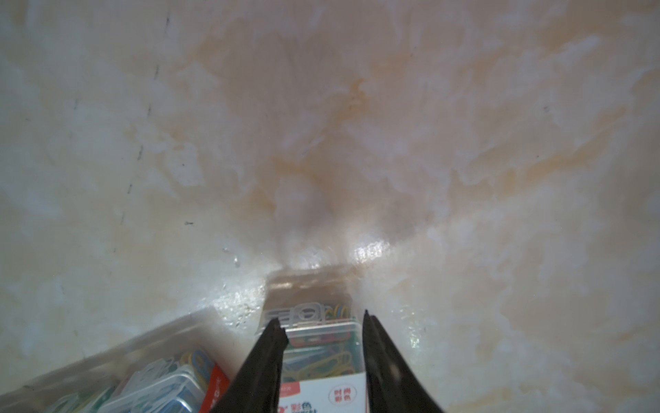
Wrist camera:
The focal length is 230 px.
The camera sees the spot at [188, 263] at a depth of 0.113 m.
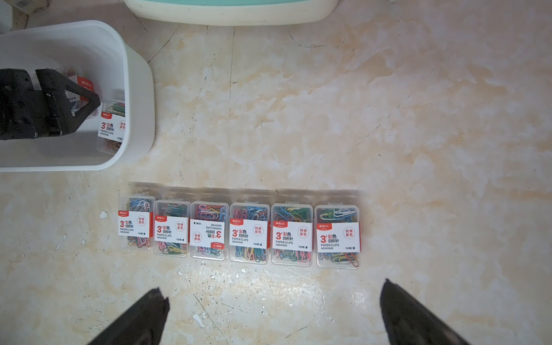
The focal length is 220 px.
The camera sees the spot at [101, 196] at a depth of 0.337 m.
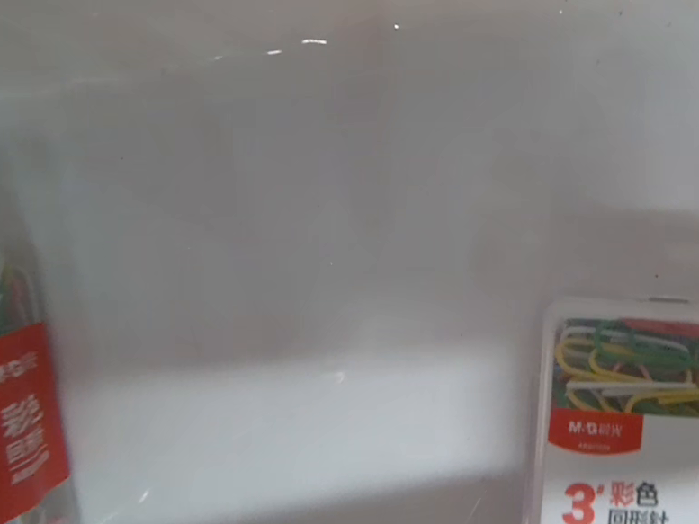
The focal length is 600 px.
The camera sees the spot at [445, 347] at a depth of 0.136 m.
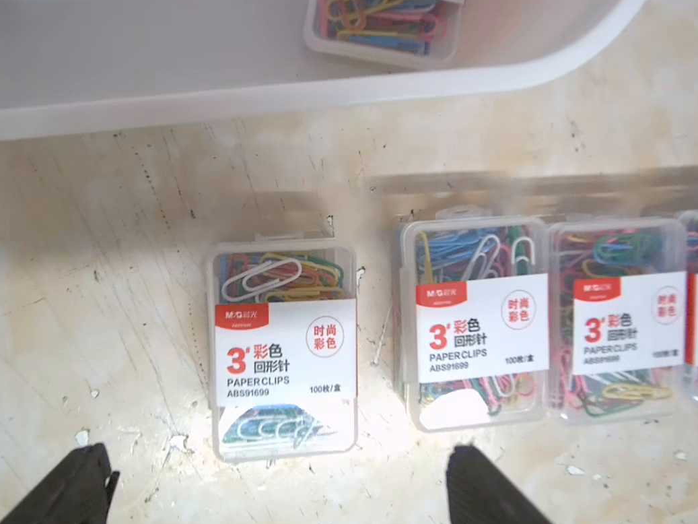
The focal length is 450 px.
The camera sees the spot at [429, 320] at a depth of 0.161 m.
